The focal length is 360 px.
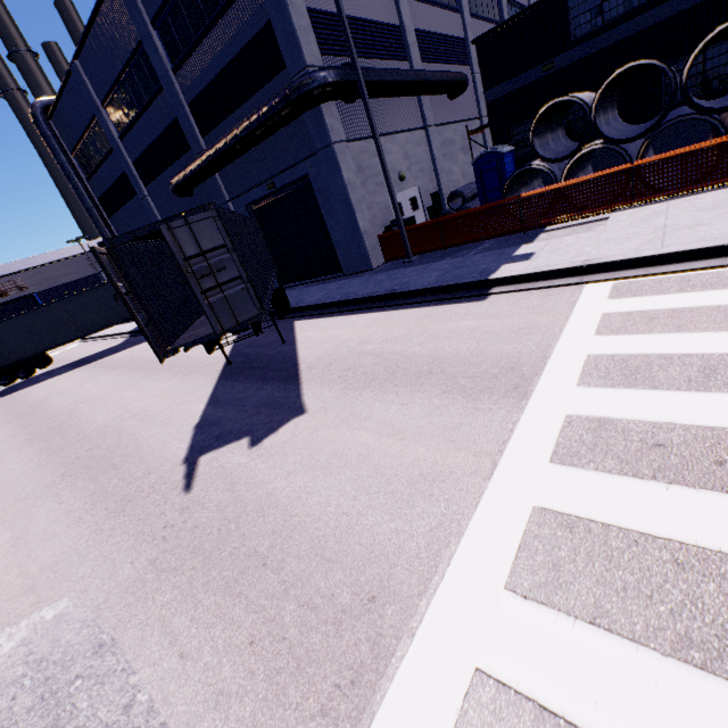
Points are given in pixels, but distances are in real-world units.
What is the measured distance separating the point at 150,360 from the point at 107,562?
41.1 ft

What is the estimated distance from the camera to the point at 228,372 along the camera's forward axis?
10.1m

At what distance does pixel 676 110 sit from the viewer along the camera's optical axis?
12.7 m

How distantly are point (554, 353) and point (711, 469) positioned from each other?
2.60 meters

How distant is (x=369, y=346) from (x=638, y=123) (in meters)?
17.3

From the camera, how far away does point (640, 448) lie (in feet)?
11.3

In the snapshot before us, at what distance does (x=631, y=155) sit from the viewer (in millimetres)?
11453

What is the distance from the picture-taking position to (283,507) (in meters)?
4.37

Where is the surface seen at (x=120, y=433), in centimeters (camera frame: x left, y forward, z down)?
(573, 855, 164)

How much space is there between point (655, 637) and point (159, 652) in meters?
3.83

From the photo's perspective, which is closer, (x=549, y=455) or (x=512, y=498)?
(x=512, y=498)

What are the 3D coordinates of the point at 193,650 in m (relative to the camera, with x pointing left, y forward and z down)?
(1.46, 3.13, 2.46)

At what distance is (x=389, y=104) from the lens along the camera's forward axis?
56.1 ft

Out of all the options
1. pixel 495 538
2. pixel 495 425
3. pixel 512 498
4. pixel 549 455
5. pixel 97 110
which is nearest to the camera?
pixel 495 538

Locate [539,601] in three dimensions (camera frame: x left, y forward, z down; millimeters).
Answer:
(-1252, 2594, 1690)

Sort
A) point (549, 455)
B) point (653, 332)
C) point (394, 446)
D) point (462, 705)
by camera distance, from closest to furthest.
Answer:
point (462, 705)
point (549, 455)
point (394, 446)
point (653, 332)

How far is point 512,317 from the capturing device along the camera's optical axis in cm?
702

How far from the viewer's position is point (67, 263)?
45156mm

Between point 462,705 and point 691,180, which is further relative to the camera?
point 691,180

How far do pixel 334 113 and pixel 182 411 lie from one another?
12.6 m

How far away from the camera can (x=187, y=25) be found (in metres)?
15.6

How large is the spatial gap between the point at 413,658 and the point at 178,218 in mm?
7457
